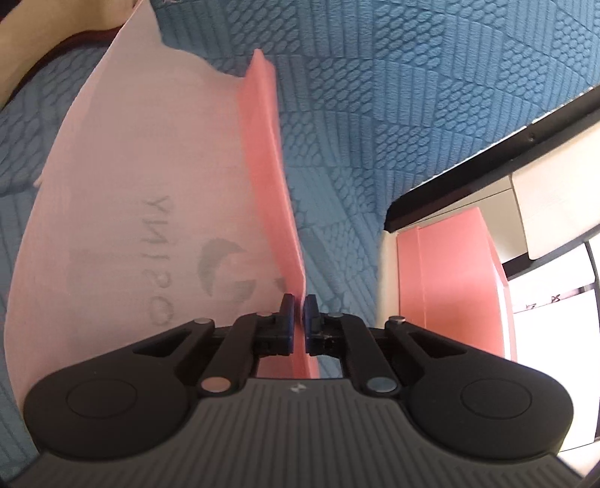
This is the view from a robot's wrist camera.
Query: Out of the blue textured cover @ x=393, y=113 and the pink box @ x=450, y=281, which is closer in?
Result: blue textured cover
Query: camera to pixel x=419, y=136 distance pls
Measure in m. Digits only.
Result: 0.27
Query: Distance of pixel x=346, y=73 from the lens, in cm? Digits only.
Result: 24
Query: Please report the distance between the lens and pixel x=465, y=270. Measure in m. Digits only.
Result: 0.29
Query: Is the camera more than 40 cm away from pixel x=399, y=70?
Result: Nope
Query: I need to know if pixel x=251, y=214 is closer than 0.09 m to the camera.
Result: Nope
